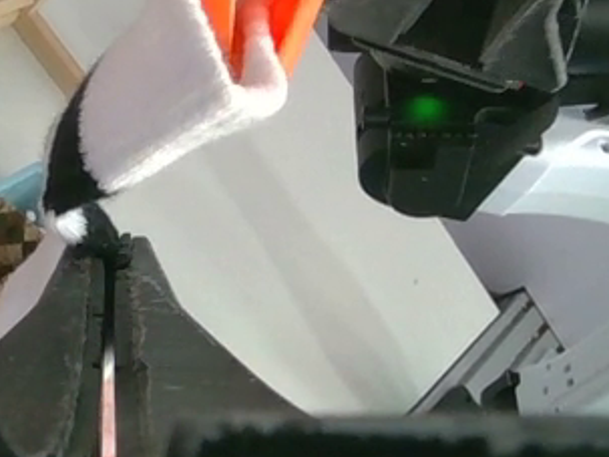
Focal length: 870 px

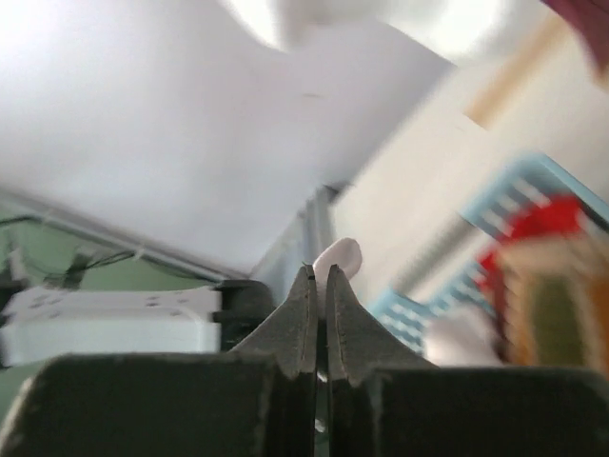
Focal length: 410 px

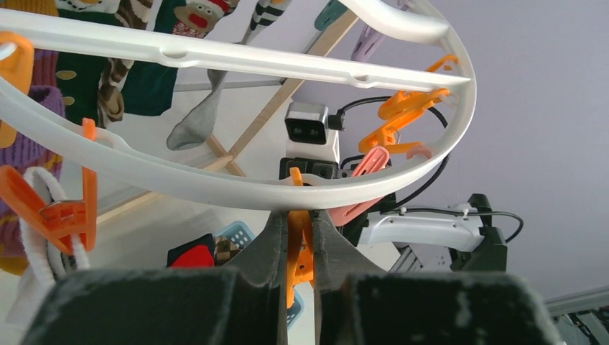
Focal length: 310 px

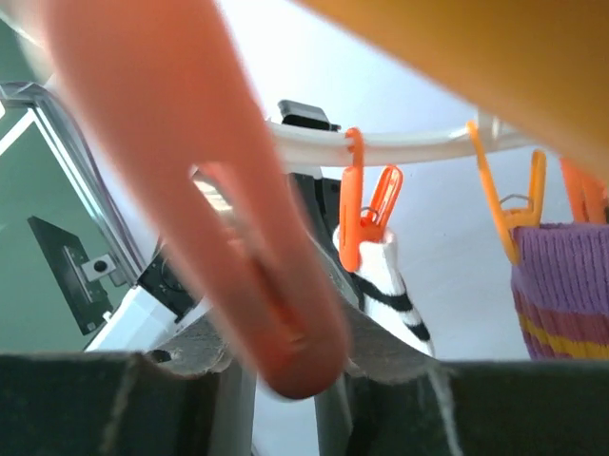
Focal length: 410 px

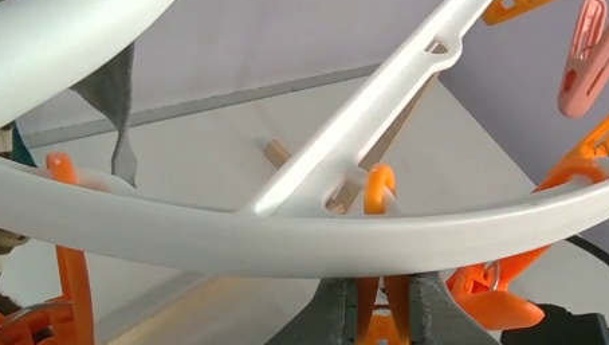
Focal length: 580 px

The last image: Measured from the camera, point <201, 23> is 29.9 inches away.
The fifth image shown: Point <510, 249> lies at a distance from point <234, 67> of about 30.3 inches.
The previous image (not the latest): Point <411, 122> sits 22.5 inches from the camera.
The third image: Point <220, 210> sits 26.4 inches from the camera.
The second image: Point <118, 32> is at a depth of 21.4 inches.
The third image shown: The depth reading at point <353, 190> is 5.2 inches.
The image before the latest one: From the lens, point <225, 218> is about 2.5 inches away.
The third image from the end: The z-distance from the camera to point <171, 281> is 1.3 inches.
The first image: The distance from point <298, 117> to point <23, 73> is 13.1 inches.
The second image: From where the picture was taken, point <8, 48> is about 21.8 inches away.
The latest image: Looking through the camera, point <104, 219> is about 4.4 inches away.
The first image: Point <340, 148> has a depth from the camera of 37.9 inches.
